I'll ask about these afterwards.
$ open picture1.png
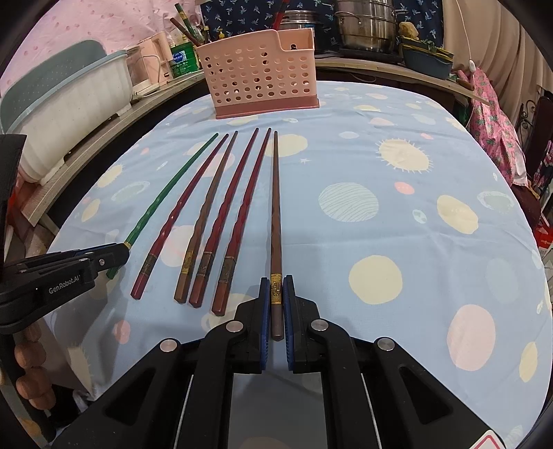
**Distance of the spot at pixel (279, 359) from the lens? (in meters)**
0.102 m

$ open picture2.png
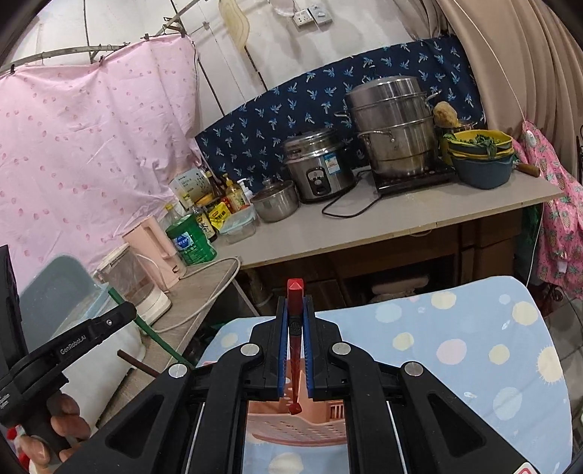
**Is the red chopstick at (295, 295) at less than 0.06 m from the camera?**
No

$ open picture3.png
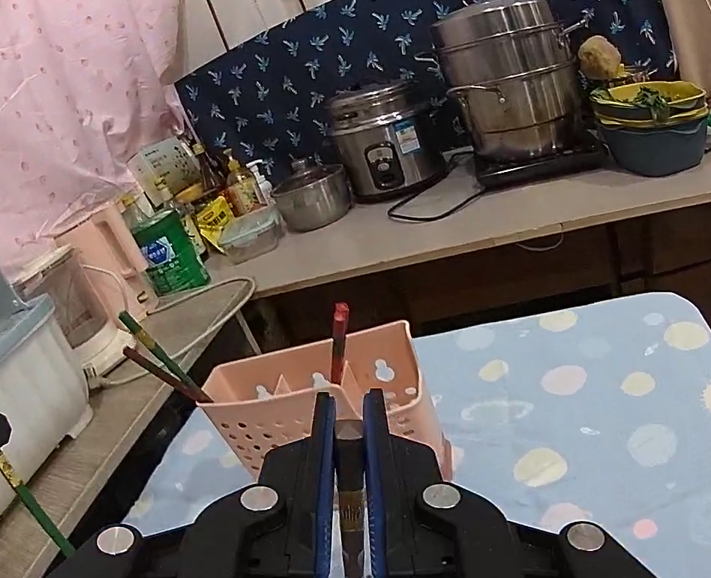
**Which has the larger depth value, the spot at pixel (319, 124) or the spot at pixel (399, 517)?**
The spot at pixel (319, 124)

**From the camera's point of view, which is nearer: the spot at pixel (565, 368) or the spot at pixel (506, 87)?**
The spot at pixel (565, 368)

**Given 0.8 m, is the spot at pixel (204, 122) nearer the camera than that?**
No

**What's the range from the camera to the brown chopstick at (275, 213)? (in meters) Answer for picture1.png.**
0.166 m

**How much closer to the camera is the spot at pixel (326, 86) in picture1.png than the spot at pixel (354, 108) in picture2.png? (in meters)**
0.240 m

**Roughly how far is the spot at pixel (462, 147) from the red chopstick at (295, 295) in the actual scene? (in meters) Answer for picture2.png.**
0.680 m

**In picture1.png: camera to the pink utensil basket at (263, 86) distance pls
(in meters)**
0.284 m

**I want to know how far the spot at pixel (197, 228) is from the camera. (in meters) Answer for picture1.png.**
0.170 m

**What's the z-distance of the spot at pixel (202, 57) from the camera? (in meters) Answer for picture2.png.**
0.975 m

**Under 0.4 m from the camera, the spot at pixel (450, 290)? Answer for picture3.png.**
No

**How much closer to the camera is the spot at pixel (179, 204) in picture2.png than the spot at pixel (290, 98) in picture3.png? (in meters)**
0.213 m

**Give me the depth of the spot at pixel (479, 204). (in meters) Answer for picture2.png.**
0.469 m

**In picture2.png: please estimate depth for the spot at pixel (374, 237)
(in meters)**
0.555 m

